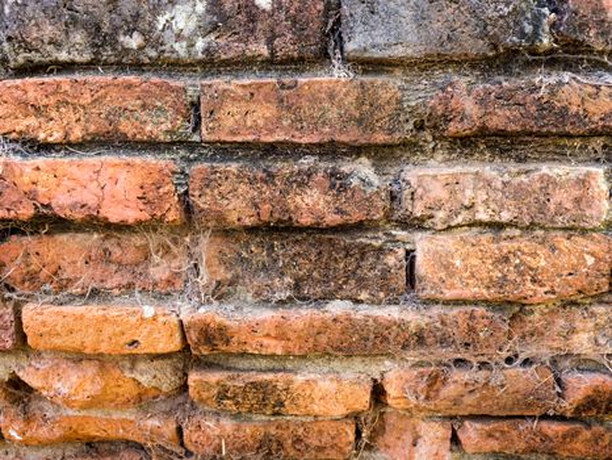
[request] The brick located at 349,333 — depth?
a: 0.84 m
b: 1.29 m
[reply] a
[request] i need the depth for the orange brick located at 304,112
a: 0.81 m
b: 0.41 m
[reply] a
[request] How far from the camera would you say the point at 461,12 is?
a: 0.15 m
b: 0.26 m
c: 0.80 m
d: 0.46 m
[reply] c
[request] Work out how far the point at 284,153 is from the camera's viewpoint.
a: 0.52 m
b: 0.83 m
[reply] b
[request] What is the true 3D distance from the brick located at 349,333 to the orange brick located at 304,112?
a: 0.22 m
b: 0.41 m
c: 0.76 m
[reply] a
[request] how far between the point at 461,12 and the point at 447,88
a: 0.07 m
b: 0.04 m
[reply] a
